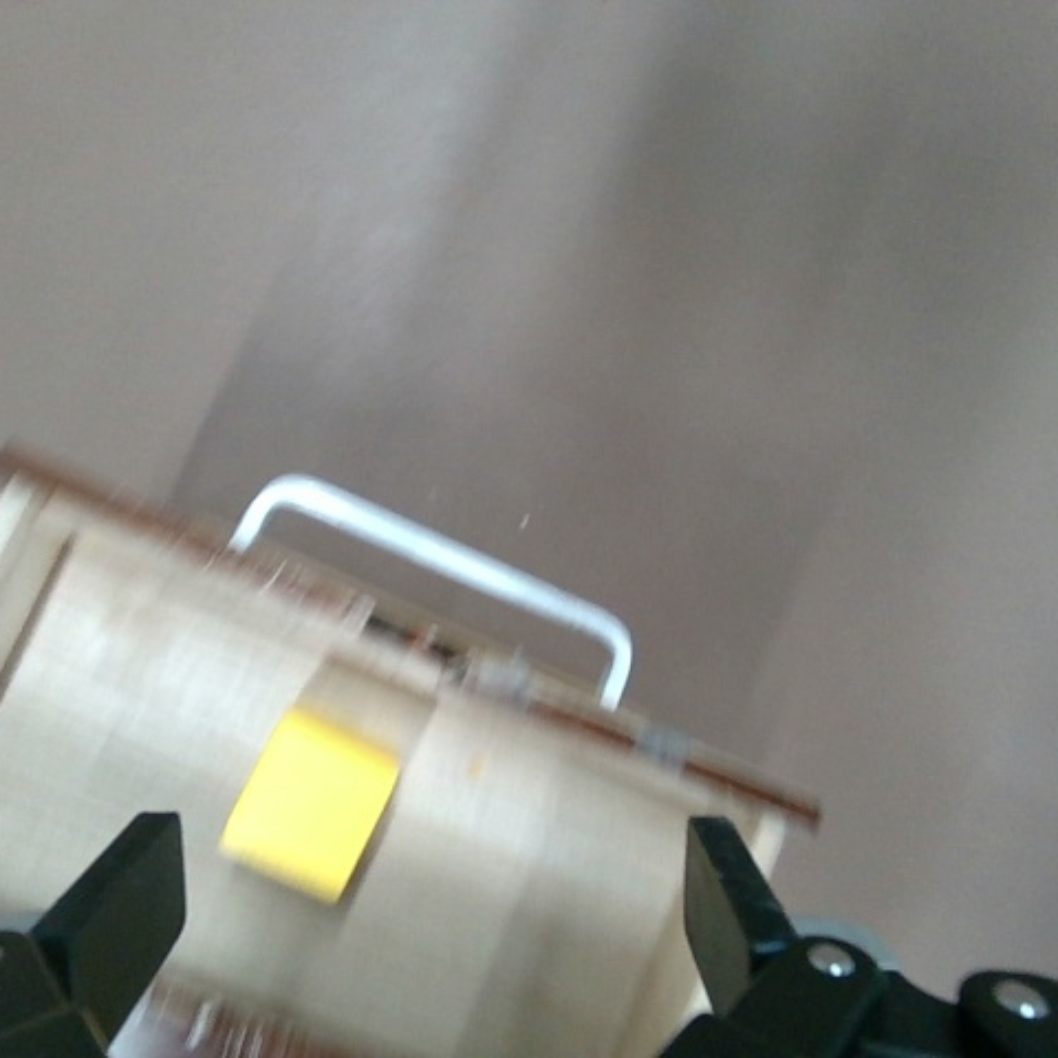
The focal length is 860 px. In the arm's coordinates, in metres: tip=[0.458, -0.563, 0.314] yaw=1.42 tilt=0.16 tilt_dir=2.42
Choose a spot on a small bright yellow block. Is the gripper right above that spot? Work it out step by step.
Small bright yellow block: at (307, 814)
Spot straight below the gripper: (423, 709)
Error right in the image: about -0.043 m
Error up in the image: about -0.031 m
Image right, in the arm's axes = (cos(yaw), sin(yaw)) = (cos(1.42), sin(1.42)) = (0.150, 0.989)
Image up, in the arm's axes = (-sin(yaw), cos(yaw)) = (-0.989, 0.150)
Move = error right * image right + error up * image up = -0.043 * (0.150, 0.989) + (-0.031) * (-0.989, 0.150) = (0.024, -0.047) m
Target = tip + move = (0.458, -0.563) + (0.024, -0.047) = (0.482, -0.610) m
Distance to move = sqrt(0.024^2 + (-0.047)^2) = 0.053 m
Lined up (within 0.02 m)? 0.053 >= 0.02, so no
